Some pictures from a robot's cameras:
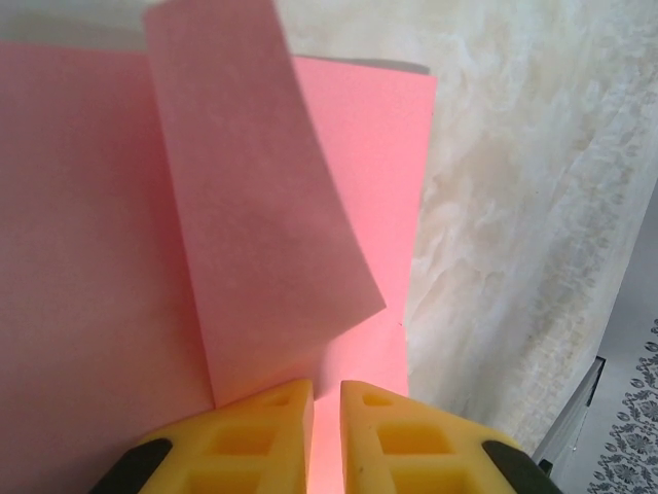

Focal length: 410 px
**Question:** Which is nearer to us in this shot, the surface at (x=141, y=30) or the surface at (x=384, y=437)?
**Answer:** surface at (x=141, y=30)

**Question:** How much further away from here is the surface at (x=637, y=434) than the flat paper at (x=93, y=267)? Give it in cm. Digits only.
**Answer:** 51.1

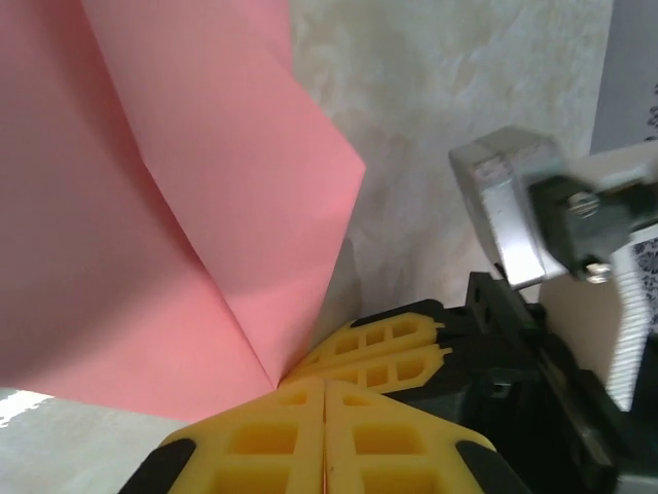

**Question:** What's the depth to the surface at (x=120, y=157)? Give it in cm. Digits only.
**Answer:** 9.7

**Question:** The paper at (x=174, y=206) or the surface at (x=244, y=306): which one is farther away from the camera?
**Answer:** surface at (x=244, y=306)

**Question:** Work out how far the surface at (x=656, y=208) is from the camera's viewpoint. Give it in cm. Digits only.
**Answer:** 8.9

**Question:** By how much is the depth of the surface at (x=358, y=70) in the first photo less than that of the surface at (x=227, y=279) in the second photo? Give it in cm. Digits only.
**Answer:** 5.2

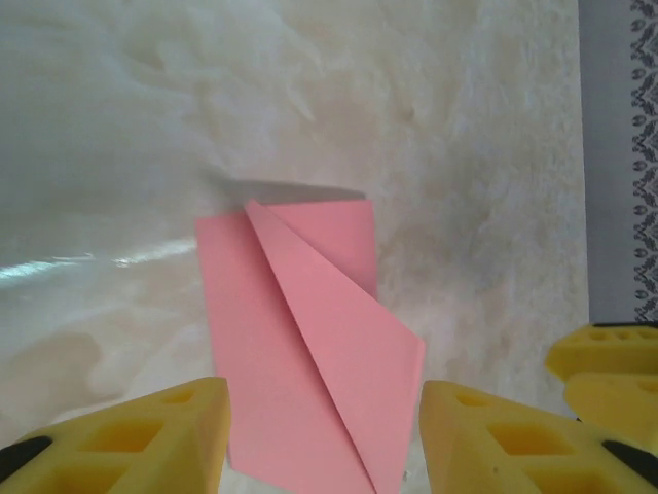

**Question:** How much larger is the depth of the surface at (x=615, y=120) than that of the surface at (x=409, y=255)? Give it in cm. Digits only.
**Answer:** 29.7

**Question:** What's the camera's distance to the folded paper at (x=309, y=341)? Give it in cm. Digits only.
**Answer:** 18.6

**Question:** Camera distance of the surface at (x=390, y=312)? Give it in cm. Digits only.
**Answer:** 23.0

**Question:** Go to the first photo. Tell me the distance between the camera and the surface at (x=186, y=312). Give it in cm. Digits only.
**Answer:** 6.5

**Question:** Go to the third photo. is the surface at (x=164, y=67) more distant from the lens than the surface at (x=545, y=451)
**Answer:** yes

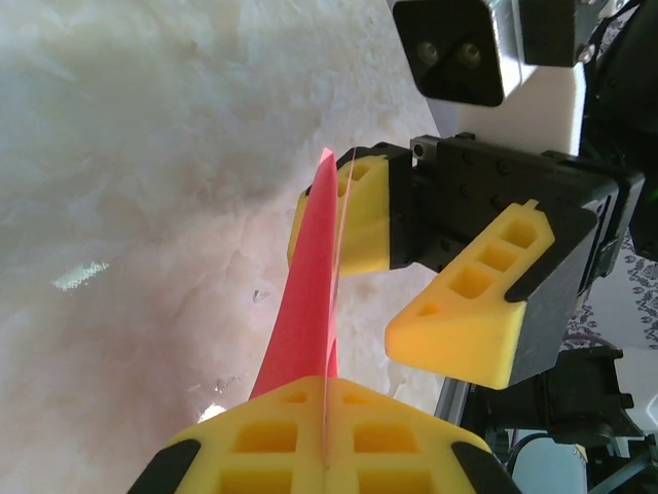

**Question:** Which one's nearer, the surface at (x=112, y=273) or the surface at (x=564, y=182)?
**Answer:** surface at (x=564, y=182)

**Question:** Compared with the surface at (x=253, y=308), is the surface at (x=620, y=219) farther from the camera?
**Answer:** no

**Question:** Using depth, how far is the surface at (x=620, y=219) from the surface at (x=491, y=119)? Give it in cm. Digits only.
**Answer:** 5.6

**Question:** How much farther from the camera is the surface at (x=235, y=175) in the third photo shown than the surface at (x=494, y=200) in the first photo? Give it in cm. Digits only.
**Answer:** 2.3

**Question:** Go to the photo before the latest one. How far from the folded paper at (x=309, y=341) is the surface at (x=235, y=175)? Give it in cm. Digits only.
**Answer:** 8.1

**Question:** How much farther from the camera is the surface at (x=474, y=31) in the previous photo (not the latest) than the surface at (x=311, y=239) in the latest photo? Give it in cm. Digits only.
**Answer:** 16.0

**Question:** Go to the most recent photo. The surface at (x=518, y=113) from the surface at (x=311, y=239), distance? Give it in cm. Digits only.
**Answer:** 8.7

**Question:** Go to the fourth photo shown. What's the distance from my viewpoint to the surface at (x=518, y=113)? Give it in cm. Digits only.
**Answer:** 14.4

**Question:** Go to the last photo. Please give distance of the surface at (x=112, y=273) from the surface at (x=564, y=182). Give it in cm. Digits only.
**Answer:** 17.6

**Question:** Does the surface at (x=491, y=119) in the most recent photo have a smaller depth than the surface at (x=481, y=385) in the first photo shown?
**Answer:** yes

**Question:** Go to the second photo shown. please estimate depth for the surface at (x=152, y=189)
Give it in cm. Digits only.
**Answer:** 10.5

